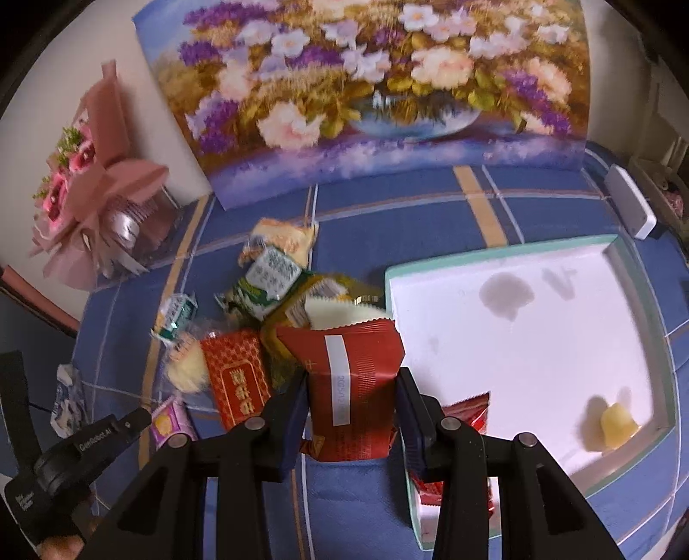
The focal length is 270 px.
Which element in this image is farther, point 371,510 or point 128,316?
point 128,316

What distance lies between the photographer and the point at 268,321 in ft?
0.732

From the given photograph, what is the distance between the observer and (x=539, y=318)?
196 millimetres

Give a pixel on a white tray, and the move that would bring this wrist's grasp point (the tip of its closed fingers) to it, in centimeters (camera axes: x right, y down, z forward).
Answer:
[538, 340], offset (16.7, -0.3, 5.9)

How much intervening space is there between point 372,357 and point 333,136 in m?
0.293

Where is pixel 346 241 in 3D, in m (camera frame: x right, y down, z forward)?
(-0.002, -0.067, 0.287)

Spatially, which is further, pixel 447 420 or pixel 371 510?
pixel 371 510

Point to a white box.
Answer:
(631,207)

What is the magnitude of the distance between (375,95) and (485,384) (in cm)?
32.3

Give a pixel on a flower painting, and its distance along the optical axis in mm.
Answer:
(365, 95), 240 mm

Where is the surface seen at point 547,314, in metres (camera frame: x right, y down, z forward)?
(0.186, 0.011, 0.196)

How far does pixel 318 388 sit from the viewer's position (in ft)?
0.340

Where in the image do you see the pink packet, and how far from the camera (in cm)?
[171,424], 20.1 cm

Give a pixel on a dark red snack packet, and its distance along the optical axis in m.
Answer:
[351, 387], 0.103 m

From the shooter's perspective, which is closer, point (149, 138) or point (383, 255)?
point (383, 255)

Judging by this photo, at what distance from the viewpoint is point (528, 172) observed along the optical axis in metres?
0.278

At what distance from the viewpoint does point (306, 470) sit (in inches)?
7.50

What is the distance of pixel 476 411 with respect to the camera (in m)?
0.135

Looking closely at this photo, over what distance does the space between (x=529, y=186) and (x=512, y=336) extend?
22.1 centimetres

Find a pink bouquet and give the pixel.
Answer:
(89, 189)

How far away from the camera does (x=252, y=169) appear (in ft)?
1.053

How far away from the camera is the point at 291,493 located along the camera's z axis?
0.597ft

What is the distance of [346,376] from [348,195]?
0.905 feet
